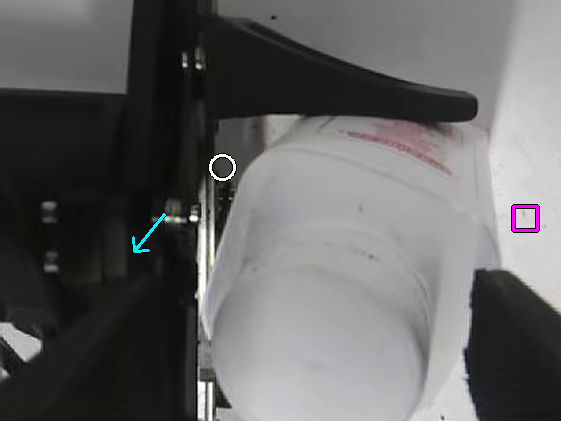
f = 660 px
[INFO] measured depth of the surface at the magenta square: 8.7 inches
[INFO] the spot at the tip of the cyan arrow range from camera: 6.2 inches
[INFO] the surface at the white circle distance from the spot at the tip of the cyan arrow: 3.5 inches
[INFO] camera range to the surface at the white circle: 9.5 inches
